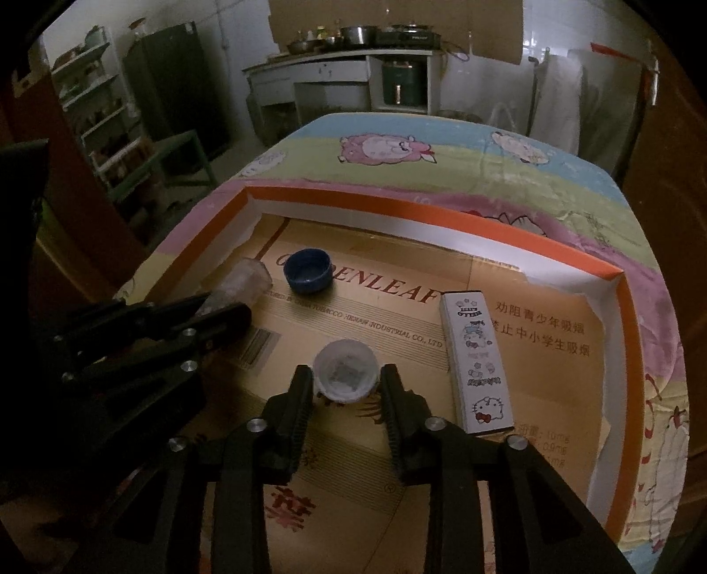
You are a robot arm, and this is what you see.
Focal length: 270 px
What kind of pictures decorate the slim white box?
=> Cartoon characters
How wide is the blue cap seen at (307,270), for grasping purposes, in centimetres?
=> 3.0
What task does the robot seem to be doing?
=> Handling small items in a tray
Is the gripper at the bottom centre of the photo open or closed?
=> It is partly open, with its jaws on either side of a round whitish object.
